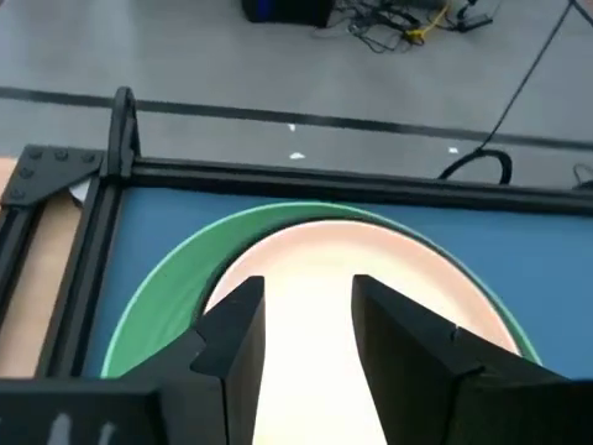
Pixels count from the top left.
Operator: Distance from camera to the spot at (201, 207): does it exceed 74 centimetres?
Robot: No
Operator: For this image, is the camera closer to the spot at (334, 278) or not, when compared with the spot at (397, 420)?
Robot: No
Operator: How far away from the viewer does the cream plate at (302, 267) sit (centimeters)? A rough figure will do.
Robot: Roughly 26 centimetres
Operator: Tell me the distance from the viewpoint to the spot at (374, 236). (Unit: centimeters) A rough figure will do.
Robot: Roughly 28 centimetres
Operator: Estimate the real-world distance between the spot at (355, 58) and the cream plate at (302, 267). (Unit: centimeters) A rough figure will do.
Robot: Roughly 205 centimetres
